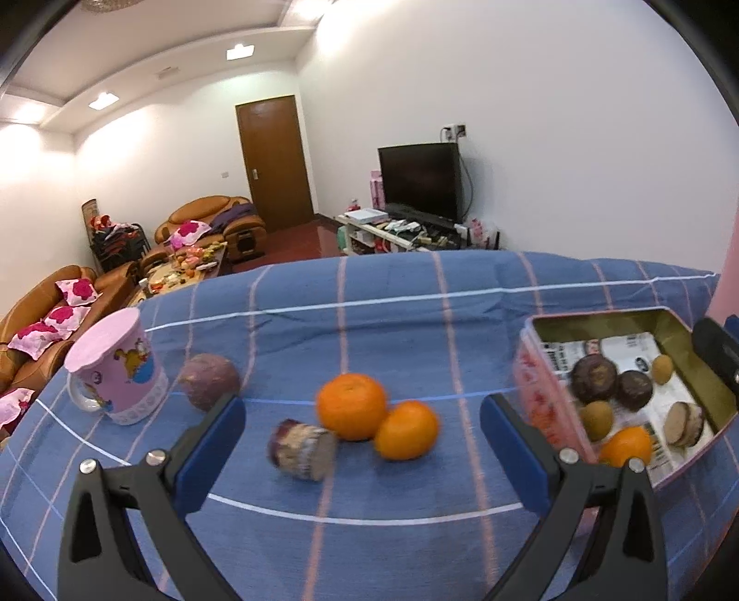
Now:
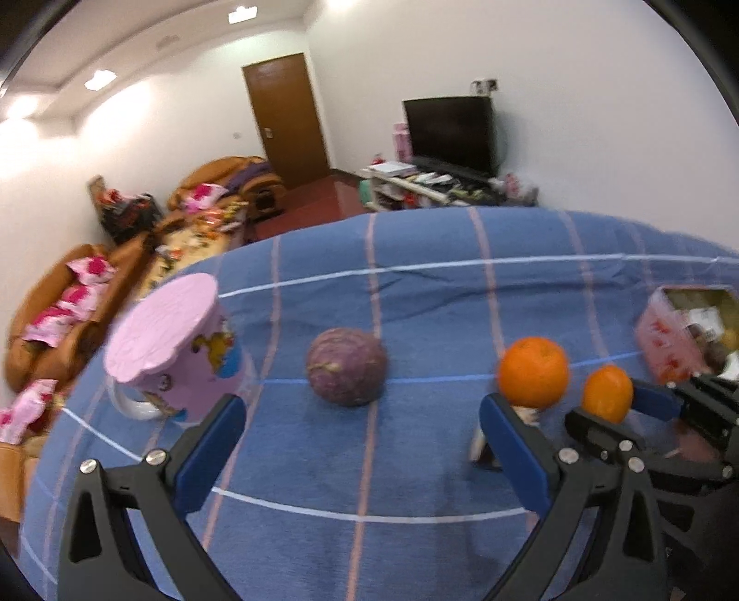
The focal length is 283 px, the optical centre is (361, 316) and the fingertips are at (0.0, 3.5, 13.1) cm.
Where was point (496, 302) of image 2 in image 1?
[346, 340]
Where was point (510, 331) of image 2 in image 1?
[357, 366]
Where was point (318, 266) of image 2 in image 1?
[218, 307]
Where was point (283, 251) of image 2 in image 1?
[199, 293]
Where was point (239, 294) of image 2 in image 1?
[167, 327]
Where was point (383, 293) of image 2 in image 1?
[258, 331]
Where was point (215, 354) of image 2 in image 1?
[131, 364]
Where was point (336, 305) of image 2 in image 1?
[226, 339]
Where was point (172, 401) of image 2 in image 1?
[102, 394]
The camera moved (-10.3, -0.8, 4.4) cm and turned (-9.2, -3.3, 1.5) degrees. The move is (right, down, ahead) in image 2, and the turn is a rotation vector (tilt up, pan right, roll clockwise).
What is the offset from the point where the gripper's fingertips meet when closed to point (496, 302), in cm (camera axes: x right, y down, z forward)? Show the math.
In image 1: (346, 340)
Lens distortion: too large to triangulate
Depth by eye ≈ 20.0 cm
Right of the camera ≈ 10.4 cm
Down from the camera ≈ -1.1 cm
From the fingertips = (right, down, depth) − fingertips = (10.4, -1.1, 20.0) − (0.0, 3.5, 13.1) = (10.4, -4.6, 6.9) cm
Between the fingers? no
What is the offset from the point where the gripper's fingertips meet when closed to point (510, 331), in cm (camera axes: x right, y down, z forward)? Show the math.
In image 1: (357, 366)
Lens distortion: too large to triangulate
Depth by eye ≈ 19.2 cm
Right of the camera ≈ 11.2 cm
Down from the camera ≈ 1.2 cm
From the fingertips = (right, down, depth) − fingertips = (11.2, 1.2, 19.2) − (0.0, 3.5, 13.1) = (11.2, -2.3, 6.1) cm
Between the fingers? no
